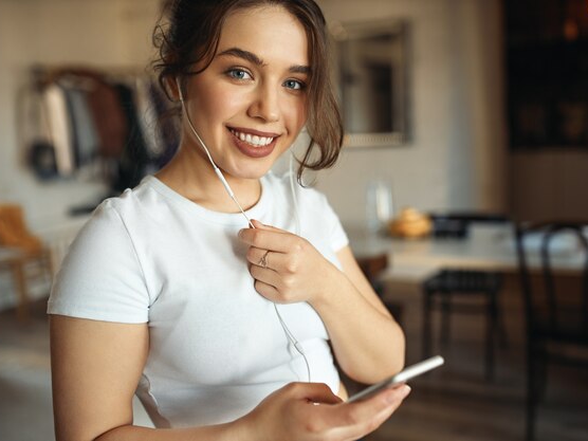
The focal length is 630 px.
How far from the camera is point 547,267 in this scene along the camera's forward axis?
7.77 feet

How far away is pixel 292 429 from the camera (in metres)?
0.64

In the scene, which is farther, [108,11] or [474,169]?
[108,11]

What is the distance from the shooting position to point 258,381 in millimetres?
813

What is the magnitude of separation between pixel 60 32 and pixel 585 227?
4.70m

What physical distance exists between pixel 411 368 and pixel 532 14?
5.84 meters

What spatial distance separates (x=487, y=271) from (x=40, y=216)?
12.1 ft

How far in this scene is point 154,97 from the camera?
1240 millimetres

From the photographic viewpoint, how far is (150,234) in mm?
770

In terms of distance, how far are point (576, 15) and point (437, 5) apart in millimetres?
1339

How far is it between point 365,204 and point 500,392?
2.88 metres

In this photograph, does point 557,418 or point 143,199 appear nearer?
point 143,199

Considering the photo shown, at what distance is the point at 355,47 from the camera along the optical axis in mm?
5511

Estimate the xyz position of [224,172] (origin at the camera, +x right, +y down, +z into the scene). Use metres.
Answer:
(-0.10, -0.07, 0.87)

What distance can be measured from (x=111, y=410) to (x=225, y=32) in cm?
47

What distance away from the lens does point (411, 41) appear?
528 centimetres

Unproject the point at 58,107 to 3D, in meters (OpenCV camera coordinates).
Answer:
(-1.88, -0.90, 5.02)

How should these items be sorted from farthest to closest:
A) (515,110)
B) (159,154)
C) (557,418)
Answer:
(515,110), (557,418), (159,154)

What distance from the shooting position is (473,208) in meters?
5.20

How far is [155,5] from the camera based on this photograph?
6188 mm

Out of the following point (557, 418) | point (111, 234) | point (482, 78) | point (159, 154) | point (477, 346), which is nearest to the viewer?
point (111, 234)

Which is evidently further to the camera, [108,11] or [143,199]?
[108,11]

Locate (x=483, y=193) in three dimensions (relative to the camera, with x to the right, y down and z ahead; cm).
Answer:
(155, -22, 512)
